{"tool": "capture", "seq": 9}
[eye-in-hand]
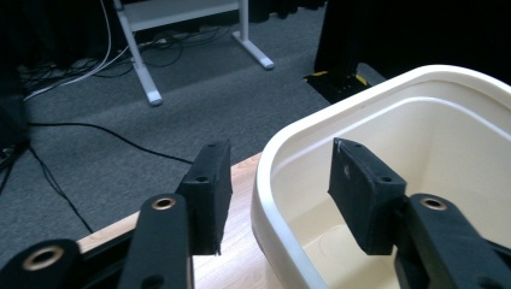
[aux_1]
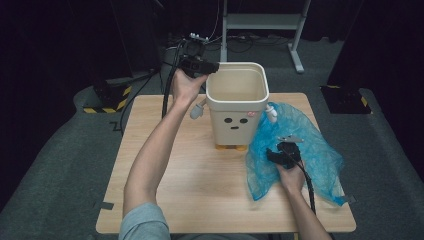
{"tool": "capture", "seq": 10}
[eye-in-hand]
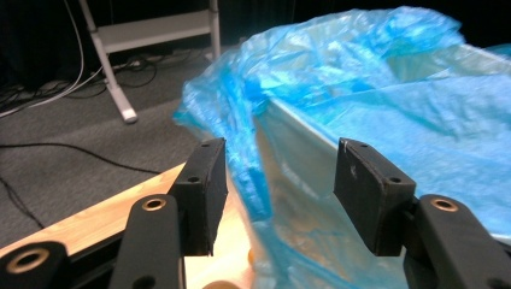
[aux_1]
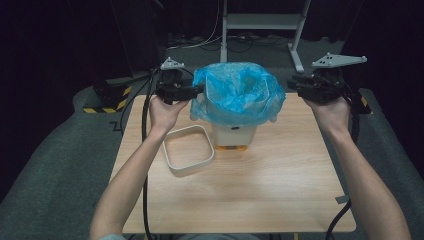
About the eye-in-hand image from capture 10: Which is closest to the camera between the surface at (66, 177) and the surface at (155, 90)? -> the surface at (66, 177)
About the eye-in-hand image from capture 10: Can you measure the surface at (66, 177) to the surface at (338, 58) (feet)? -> 4.5 feet
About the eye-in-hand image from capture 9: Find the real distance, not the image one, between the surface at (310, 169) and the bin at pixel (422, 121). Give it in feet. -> 0.3 feet
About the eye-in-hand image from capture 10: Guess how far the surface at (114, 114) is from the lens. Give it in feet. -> 5.0 feet
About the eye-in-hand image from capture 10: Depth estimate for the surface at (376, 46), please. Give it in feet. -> 0.6 feet
